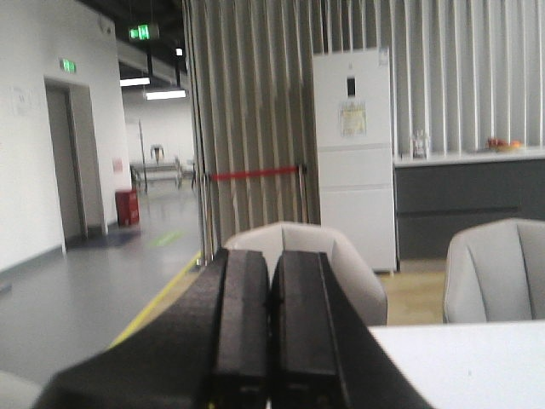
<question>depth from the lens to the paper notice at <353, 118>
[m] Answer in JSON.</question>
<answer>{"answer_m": 3.388}</answer>
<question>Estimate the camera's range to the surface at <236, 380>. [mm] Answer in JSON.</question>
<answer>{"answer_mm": 71}</answer>
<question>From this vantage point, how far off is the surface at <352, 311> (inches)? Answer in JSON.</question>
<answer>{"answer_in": 3.5}</answer>
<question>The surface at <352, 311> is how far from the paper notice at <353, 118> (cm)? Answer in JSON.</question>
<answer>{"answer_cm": 340.8}</answer>
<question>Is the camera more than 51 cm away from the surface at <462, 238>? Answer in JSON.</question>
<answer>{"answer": true}</answer>
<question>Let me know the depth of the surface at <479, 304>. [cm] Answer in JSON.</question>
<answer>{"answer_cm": 104.9}</answer>
